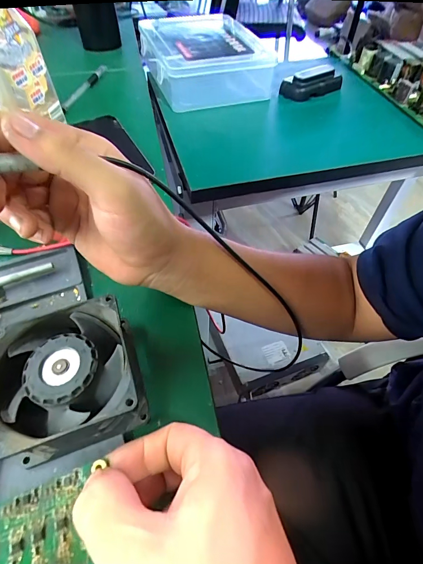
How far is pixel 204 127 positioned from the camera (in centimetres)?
48.9

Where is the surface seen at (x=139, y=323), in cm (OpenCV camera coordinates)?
(-5.7, 3.3, 25.3)

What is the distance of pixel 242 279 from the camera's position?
0.818 ft

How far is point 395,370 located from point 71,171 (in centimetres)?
47.2

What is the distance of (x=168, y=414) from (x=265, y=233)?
1.241m

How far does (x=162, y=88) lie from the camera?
1.698 feet

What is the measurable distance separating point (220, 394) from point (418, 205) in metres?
1.352

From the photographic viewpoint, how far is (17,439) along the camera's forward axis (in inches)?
6.56

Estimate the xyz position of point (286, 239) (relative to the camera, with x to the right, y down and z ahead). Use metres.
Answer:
(0.337, -0.192, 1.439)

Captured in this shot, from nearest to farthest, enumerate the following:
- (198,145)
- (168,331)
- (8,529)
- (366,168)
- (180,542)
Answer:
1. (180,542)
2. (8,529)
3. (168,331)
4. (366,168)
5. (198,145)

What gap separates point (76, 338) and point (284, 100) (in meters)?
0.498

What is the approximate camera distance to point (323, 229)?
1.483 metres

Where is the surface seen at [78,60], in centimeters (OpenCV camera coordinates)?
(-27.6, -46.0, 66.1)

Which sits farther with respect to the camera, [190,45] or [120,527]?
[190,45]

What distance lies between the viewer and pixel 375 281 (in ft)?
0.977

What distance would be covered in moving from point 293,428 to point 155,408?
262 millimetres

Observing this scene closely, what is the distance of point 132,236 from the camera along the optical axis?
182 millimetres

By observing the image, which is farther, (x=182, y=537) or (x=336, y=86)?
(x=336, y=86)

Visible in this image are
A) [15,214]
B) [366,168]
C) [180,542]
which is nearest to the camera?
[180,542]

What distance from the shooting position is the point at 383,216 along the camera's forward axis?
3.362ft

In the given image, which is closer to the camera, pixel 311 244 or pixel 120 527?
pixel 120 527

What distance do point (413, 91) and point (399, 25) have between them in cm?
219.9

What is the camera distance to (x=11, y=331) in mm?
203
